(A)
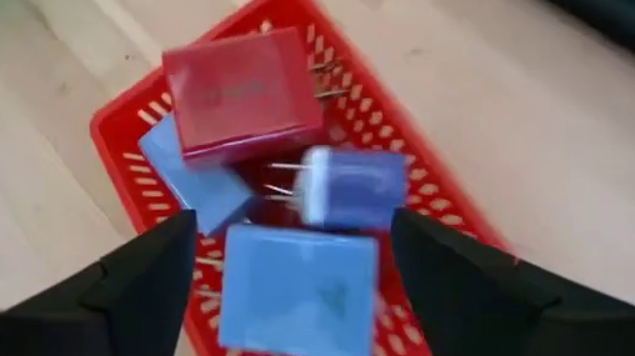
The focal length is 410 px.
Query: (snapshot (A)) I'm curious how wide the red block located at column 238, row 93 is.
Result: 55 millimetres
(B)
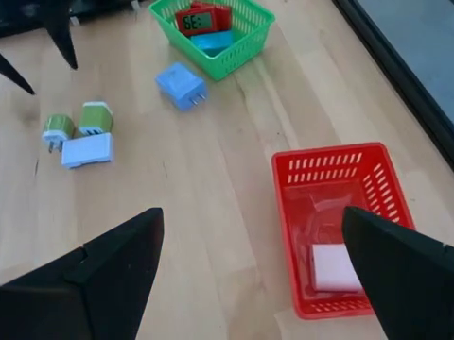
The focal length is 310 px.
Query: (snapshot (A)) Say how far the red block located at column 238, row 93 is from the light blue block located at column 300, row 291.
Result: 77 millimetres
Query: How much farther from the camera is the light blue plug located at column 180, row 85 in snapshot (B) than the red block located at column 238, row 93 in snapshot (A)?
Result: 249 millimetres
